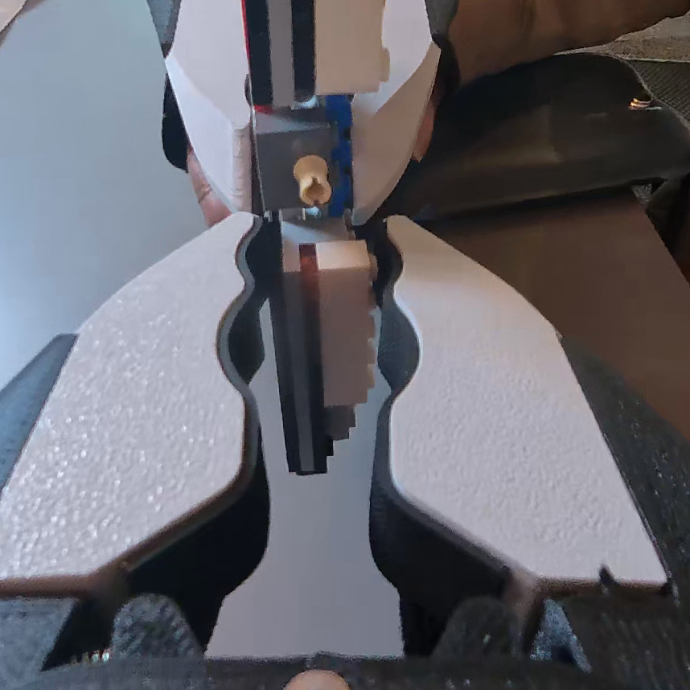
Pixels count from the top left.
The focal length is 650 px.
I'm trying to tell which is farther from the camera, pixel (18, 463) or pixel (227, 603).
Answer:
pixel (227, 603)
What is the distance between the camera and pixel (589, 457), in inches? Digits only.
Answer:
3
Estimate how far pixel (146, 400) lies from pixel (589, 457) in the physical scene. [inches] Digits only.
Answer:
2
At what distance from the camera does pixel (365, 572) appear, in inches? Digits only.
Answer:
8
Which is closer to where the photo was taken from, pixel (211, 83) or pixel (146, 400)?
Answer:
pixel (146, 400)
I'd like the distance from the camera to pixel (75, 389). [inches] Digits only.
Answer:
3
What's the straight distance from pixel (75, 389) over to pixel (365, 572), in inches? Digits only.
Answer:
6
